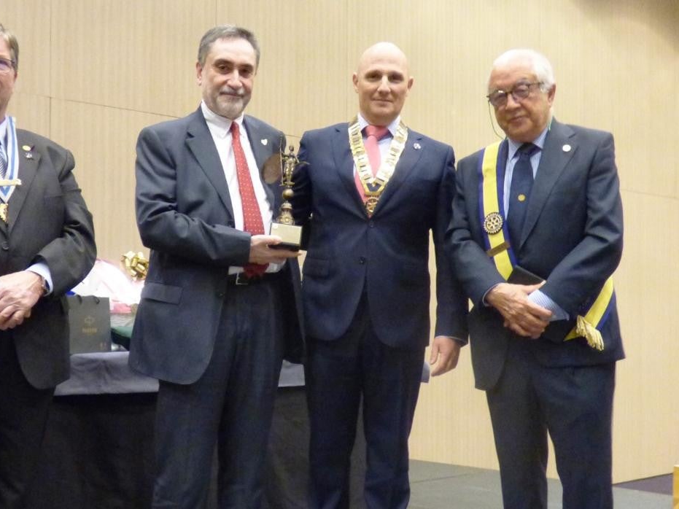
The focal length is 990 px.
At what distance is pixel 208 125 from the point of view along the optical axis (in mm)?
2800

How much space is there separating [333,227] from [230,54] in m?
0.57

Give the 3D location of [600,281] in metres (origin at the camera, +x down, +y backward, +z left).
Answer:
(0.07, -2.70, -0.70)

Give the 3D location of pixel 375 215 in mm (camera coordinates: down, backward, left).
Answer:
(-112, -2857, -103)

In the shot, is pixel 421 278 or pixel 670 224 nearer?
pixel 421 278

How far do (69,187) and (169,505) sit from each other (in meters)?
0.92

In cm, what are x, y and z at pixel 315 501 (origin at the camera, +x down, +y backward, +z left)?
(70, -282, 7)

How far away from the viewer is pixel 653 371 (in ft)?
28.3

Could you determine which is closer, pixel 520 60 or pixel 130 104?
pixel 520 60

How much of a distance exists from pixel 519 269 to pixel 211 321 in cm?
85

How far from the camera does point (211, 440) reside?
2614 millimetres

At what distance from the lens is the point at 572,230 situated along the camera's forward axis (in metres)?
2.76

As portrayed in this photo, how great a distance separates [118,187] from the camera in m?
5.09

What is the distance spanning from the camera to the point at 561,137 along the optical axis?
9.30 feet

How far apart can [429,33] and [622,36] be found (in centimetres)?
240

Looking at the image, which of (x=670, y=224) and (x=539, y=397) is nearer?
(x=539, y=397)

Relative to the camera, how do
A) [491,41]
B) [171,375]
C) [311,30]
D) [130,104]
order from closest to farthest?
[171,375] < [130,104] < [311,30] < [491,41]

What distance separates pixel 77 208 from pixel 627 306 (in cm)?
639

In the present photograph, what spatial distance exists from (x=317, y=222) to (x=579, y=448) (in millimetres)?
967

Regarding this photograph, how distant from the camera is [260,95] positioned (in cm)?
581

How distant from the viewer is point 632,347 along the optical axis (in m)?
8.36

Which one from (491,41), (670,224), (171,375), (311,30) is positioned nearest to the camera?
(171,375)

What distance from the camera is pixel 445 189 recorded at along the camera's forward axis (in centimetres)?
298
